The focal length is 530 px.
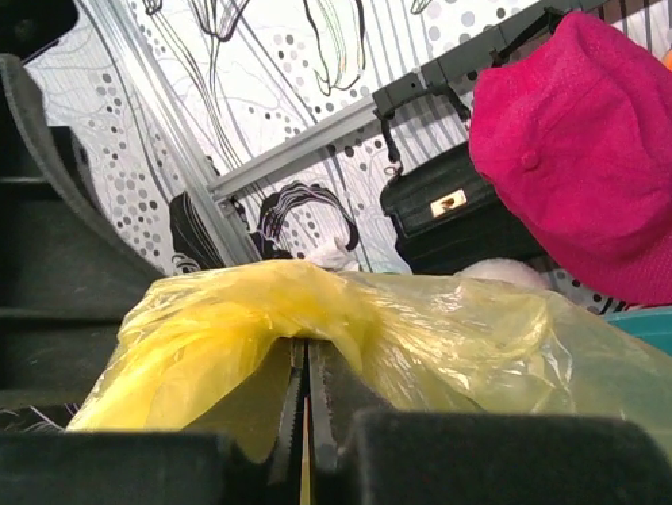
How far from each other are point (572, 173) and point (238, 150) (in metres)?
0.533

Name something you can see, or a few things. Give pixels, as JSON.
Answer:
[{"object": "bag", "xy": [437, 331]}]

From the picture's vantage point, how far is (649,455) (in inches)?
1.37

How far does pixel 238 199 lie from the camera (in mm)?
881

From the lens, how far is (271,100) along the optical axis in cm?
75.5

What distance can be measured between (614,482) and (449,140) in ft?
2.063

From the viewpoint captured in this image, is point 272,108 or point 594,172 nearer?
point 594,172

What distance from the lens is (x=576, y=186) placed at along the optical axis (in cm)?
43.7

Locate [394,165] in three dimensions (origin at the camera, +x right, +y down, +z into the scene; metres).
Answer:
(0.069, -0.103, 0.639)

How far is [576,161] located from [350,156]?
350 mm

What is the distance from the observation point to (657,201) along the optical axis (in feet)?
1.354

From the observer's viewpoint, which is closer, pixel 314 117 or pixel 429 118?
pixel 429 118

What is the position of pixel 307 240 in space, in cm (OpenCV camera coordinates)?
(-4.6, -1.9, 84.0)

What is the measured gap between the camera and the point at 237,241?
90.9cm

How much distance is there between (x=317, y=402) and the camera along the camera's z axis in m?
0.090

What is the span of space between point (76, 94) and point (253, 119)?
26.8 cm

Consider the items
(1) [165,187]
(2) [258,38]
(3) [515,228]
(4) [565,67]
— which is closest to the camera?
(4) [565,67]

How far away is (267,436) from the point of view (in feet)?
0.236
